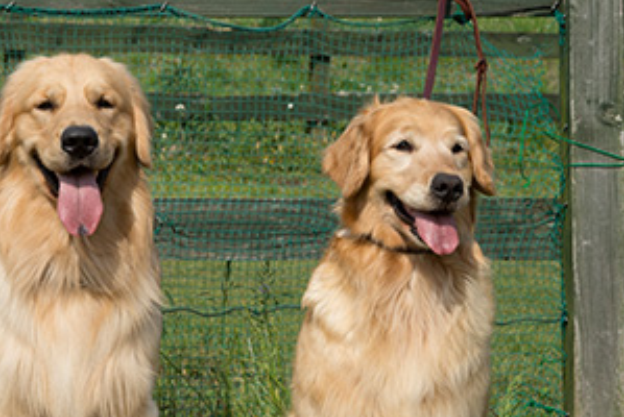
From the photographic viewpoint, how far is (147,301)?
3.54 meters

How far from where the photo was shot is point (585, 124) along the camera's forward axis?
13.3 ft

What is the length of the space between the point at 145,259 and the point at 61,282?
0.27 meters

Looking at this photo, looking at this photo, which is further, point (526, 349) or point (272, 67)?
point (272, 67)

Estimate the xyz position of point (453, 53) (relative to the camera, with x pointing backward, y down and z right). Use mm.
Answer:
(-6309, -843, 766)

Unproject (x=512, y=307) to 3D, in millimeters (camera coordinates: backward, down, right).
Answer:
(-7063, 600, 1209)

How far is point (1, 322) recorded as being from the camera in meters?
3.44

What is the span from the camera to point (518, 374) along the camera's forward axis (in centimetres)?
494

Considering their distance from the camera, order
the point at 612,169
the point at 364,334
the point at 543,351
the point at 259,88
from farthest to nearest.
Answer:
the point at 259,88
the point at 543,351
the point at 612,169
the point at 364,334

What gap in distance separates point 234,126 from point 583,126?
12.0 feet

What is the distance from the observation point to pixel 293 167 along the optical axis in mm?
6430

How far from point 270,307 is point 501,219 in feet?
3.24

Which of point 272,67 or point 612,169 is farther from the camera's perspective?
point 272,67

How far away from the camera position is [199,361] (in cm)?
442

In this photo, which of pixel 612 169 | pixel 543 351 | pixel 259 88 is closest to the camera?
pixel 612 169

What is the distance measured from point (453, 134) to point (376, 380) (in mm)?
769

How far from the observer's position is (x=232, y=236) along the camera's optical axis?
4494 millimetres

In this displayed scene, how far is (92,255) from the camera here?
11.4 ft

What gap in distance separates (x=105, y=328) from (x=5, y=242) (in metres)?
0.41

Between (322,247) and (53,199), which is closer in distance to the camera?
(53,199)

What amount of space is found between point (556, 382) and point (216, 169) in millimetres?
2625

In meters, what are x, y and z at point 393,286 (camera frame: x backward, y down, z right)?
(-3.45, 0.23, 0.24)

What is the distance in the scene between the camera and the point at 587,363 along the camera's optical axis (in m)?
4.10
